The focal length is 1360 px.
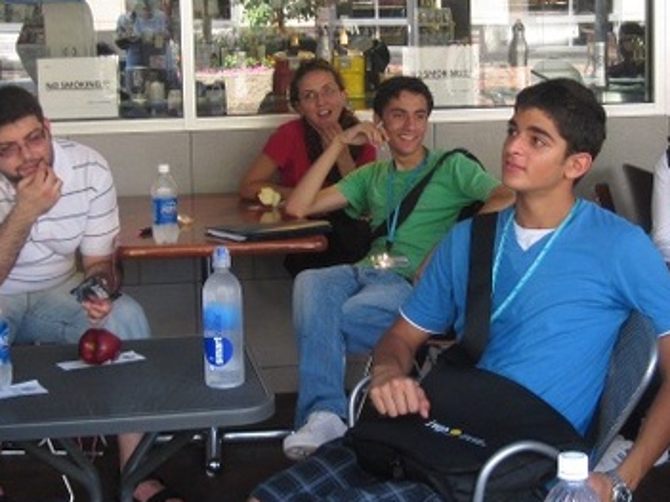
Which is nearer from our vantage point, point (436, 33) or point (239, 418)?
point (239, 418)

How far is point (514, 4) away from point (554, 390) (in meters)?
3.38

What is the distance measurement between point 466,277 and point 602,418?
1.40ft

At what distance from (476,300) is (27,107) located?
1.62 m

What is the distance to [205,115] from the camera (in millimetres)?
5606

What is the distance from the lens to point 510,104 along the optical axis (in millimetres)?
5729

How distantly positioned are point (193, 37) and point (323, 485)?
3.21 m

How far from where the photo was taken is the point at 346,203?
188 inches

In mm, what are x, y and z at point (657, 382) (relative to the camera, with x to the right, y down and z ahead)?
(672, 273, 2853)

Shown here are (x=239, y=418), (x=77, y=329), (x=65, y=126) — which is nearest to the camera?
(x=239, y=418)

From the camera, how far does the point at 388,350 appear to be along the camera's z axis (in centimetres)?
304

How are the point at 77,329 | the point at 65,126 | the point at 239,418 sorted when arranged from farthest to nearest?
the point at 65,126 > the point at 77,329 > the point at 239,418

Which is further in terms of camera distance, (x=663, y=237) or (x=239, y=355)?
(x=663, y=237)

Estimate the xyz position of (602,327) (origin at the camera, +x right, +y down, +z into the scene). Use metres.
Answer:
(0.55, 0.16, 2.81)

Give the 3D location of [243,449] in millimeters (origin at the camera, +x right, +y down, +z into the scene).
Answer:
(-323, 699, 4885)

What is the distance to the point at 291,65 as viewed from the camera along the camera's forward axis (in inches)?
226

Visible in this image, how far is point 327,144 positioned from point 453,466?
9.07 ft

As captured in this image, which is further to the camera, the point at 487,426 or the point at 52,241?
the point at 52,241

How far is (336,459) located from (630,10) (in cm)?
352

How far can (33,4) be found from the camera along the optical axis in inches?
222

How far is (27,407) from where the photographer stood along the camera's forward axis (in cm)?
265

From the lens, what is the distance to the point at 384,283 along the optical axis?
4.50 meters

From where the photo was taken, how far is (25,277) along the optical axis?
14.2ft
